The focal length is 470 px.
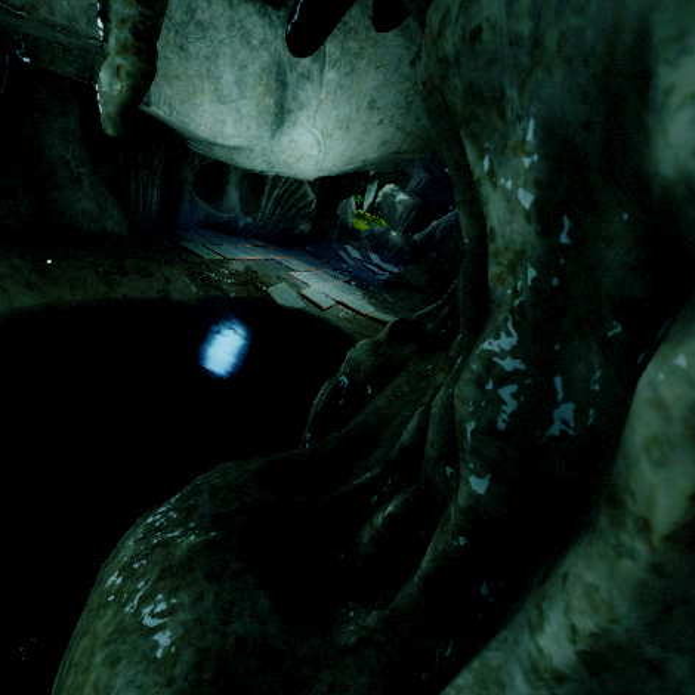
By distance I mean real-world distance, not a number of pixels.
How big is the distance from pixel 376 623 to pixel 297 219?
1453 centimetres

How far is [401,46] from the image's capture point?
5936 mm

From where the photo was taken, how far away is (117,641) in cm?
102

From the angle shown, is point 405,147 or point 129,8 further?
point 405,147

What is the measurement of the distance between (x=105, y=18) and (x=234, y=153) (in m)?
5.53

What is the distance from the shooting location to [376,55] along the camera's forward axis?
5.88m

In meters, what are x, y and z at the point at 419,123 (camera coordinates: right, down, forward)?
(1.05, -3.26, 6.91)

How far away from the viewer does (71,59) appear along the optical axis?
5.03 m

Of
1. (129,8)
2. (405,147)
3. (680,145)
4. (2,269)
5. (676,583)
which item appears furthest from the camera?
(405,147)

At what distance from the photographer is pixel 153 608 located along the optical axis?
1059mm

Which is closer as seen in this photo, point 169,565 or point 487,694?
point 487,694

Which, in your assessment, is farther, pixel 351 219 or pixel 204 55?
pixel 351 219

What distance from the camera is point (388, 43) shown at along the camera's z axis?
5844 millimetres

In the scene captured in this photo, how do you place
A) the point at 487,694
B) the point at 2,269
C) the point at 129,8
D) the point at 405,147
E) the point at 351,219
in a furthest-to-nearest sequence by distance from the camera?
1. the point at 351,219
2. the point at 405,147
3. the point at 2,269
4. the point at 129,8
5. the point at 487,694

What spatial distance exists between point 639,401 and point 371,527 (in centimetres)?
91

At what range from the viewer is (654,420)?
1.49 ft

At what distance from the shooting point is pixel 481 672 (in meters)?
0.69

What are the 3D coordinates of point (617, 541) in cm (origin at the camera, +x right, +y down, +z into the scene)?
(29, 21, 50)

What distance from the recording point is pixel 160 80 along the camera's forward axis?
17.3 feet

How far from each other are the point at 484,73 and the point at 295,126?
600 cm

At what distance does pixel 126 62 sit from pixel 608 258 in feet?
5.08

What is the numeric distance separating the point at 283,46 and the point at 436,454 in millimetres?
5900

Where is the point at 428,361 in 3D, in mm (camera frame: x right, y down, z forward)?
(503, 86, 2924)
